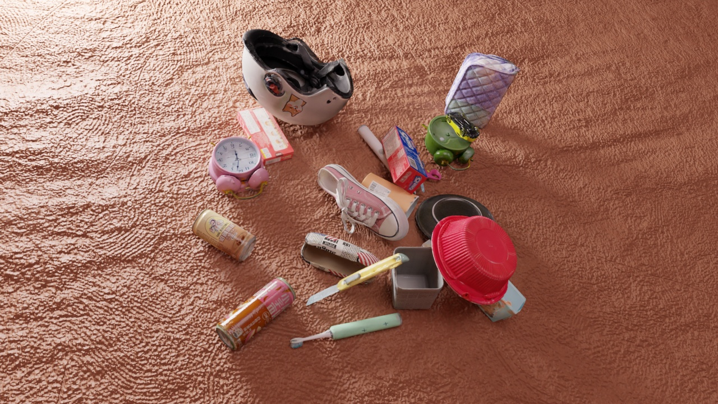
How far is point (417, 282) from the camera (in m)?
0.97
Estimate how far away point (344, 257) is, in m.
1.00
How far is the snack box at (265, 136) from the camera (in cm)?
119.4
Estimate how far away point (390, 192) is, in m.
1.11
